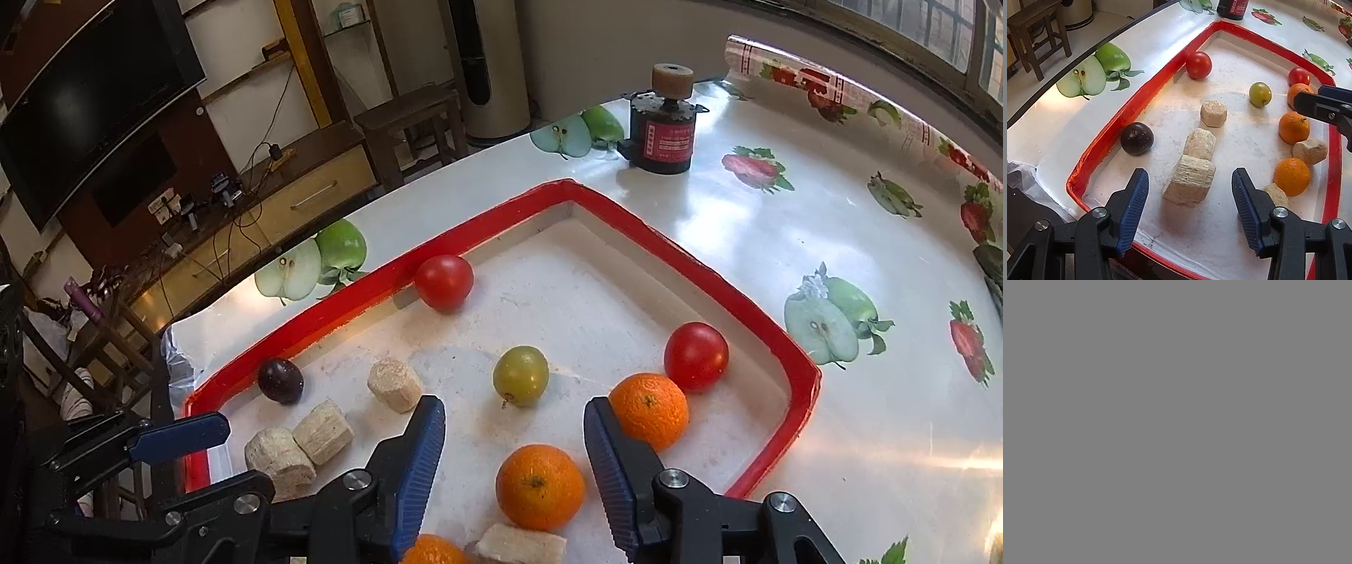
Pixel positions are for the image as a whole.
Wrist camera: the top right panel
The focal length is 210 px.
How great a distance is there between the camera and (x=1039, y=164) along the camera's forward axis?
154 mm

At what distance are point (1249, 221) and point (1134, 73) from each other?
0.661 feet

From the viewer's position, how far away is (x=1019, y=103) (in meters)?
1.054

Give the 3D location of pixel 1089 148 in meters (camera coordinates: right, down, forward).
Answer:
(-0.066, 0.007, 0.142)

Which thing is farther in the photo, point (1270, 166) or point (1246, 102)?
point (1246, 102)

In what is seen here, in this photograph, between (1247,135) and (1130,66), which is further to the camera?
(1130,66)

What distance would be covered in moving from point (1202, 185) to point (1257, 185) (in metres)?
0.066

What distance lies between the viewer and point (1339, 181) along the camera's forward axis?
0.151 meters

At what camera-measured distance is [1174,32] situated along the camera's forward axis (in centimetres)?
27.8

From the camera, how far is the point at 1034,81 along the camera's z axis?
116.2 centimetres

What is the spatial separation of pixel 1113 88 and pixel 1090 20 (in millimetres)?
1931

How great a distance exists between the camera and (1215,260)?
13.7 cm

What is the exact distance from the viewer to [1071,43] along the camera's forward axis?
4.638ft

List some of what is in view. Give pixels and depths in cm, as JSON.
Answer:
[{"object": "red-rimmed white tray", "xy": [1147, 98], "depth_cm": 18.8}, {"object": "dark plum", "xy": [1137, 138], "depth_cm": 16.1}, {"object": "green fruit", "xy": [1261, 94], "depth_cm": 20.7}, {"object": "beige chunk", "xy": [1188, 183], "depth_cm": 13.6}]

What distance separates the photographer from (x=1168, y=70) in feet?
0.668

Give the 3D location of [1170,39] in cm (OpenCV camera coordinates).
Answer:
(-1.4, -14.4, 27.0)

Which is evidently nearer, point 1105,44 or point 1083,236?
point 1083,236

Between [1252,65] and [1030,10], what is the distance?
146.6cm
